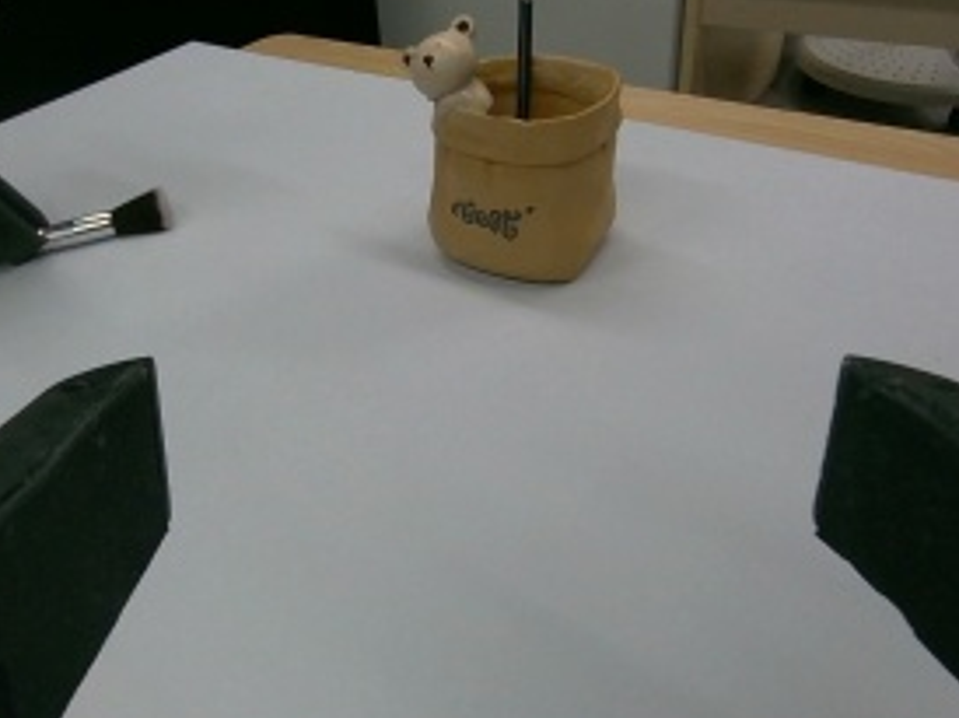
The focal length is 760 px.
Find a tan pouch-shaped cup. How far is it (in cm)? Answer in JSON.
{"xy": [523, 173], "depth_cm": 30.1}
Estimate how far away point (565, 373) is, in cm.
29.0
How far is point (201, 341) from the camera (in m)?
0.333
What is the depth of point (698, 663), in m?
0.197
